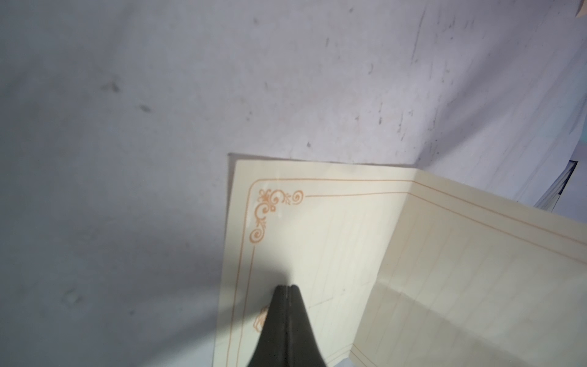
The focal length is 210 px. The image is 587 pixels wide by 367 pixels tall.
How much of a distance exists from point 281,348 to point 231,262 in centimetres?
3.0

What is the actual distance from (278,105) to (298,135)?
12 millimetres

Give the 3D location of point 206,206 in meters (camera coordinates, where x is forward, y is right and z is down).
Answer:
(0.065, -0.026, 0.008)

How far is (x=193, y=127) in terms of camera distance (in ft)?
0.183

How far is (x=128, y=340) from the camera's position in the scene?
0.066 meters

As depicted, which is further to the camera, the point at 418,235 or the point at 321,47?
the point at 418,235

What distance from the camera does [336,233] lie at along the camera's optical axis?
0.102m

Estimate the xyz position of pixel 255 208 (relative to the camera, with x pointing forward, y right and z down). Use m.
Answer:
(0.073, -0.012, 0.009)

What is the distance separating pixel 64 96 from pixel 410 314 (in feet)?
0.583

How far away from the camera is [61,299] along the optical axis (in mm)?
53

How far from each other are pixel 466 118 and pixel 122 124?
0.175 meters

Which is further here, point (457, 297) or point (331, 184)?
point (457, 297)

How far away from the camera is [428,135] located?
115mm

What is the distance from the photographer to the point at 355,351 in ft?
0.510

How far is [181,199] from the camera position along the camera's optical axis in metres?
0.060

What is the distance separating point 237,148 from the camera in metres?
0.063

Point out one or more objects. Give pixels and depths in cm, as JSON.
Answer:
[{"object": "letter paper", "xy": [320, 223], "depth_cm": 9.3}]

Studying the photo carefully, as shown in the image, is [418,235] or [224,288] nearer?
[224,288]
